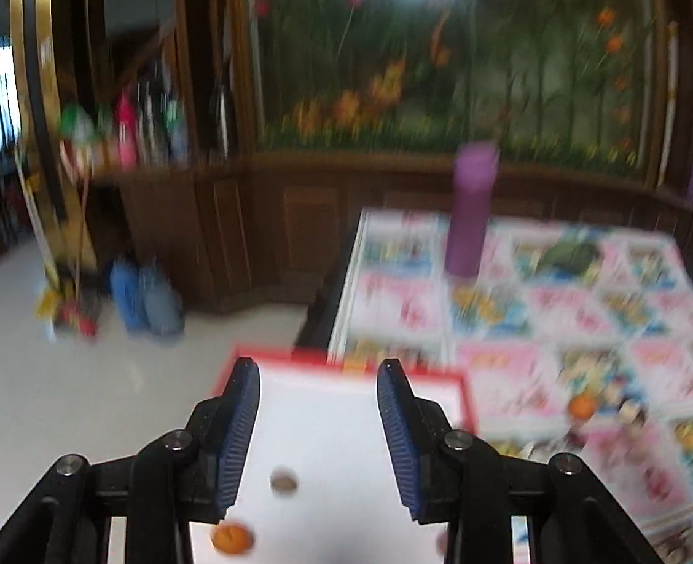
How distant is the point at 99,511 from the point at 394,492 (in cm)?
30.7

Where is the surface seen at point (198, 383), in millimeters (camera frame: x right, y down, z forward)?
(-602, 421, 1432)

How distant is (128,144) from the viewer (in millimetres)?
1484

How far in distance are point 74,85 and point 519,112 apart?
2.166 metres

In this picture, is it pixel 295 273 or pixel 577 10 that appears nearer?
pixel 577 10

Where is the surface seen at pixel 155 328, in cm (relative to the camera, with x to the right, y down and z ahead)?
(-90.5, 22.9, 163.0)

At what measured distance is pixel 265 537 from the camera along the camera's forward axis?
0.264 metres

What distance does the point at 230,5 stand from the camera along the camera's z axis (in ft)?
3.829

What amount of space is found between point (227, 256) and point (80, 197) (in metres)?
0.906

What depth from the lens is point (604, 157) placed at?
132.3 centimetres

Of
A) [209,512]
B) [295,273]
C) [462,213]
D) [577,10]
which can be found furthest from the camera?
[295,273]

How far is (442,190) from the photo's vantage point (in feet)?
4.768

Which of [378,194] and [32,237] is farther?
[32,237]

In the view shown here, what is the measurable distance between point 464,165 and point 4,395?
2.055 m

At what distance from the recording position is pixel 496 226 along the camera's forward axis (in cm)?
76.5

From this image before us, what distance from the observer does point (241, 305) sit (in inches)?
71.78

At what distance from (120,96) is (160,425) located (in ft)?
5.324

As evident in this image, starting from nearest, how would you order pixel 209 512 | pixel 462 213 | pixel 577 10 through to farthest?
pixel 209 512 → pixel 462 213 → pixel 577 10

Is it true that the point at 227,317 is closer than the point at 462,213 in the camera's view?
No

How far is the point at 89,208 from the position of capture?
5.501 ft

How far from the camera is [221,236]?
63.58 inches

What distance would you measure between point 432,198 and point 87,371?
171.3 cm

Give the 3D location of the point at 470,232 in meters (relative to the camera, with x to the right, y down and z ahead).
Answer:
(0.206, -0.080, 0.599)
